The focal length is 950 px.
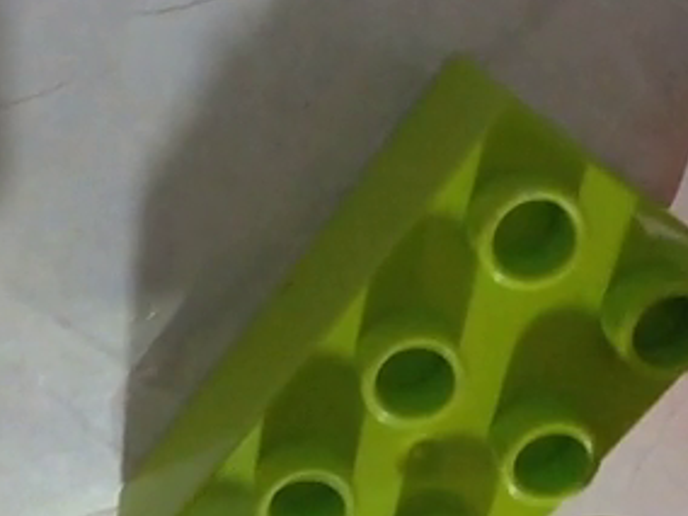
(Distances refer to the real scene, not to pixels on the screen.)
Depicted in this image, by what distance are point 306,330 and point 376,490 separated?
17mm

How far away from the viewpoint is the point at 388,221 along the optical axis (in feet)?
0.289

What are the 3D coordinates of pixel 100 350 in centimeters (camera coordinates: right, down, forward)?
(-2.7, 1.0, 10.4)

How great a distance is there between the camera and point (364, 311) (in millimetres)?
86

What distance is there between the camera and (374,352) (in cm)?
8.4

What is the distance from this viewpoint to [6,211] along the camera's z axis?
9.7cm

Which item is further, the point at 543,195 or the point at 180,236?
the point at 180,236

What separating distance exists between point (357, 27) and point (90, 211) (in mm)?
33

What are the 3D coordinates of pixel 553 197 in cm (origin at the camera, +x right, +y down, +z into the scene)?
(1.7, -0.5, 7.9)

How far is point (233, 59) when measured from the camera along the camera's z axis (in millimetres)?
94

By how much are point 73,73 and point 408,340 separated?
0.042m

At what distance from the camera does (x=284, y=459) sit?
0.088 meters

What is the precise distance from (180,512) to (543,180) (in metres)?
0.047

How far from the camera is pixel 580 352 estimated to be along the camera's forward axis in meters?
0.090

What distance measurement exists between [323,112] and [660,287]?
0.119 feet

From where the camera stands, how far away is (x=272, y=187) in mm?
100

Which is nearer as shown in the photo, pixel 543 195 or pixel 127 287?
pixel 543 195

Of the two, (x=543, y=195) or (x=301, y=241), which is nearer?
(x=543, y=195)

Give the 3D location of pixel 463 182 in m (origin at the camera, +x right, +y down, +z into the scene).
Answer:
(0.010, -0.007, 0.083)

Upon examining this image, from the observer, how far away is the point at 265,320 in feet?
0.336

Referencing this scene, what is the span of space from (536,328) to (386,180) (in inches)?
0.79
